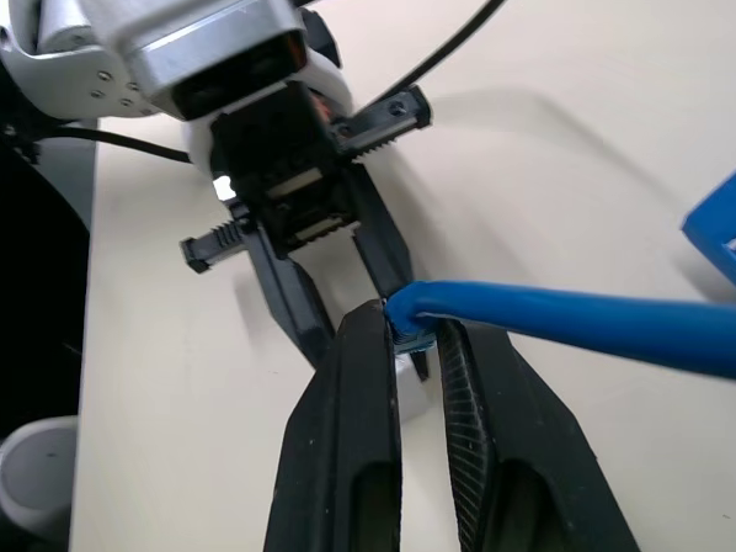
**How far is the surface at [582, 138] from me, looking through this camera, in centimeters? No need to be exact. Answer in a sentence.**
The surface at [582, 138] has a depth from the camera of 24 cm.

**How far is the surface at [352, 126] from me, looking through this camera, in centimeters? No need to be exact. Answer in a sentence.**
The surface at [352, 126] has a depth from the camera of 16 cm.

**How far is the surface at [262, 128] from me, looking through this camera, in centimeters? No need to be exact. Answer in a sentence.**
The surface at [262, 128] has a depth from the camera of 15 cm.

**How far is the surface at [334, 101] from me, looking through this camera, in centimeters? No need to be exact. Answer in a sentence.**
The surface at [334, 101] has a depth from the camera of 18 cm.

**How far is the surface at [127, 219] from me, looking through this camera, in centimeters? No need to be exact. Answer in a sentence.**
The surface at [127, 219] has a depth from the camera of 27 cm.

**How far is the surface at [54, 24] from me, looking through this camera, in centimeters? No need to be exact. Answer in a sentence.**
The surface at [54, 24] has a depth from the camera of 18 cm.

